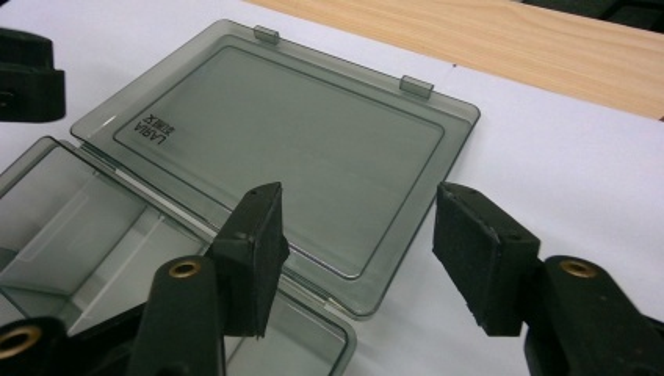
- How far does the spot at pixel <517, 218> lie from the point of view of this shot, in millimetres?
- The depth is 173 millimetres.
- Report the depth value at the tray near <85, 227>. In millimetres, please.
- It's about 175 millimetres away.
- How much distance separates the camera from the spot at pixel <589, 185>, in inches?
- About 6.9 inches from the camera.
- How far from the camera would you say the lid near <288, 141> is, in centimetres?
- About 21.1 centimetres from the camera.
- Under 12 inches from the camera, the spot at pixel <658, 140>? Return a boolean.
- True
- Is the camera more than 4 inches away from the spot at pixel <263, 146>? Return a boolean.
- True
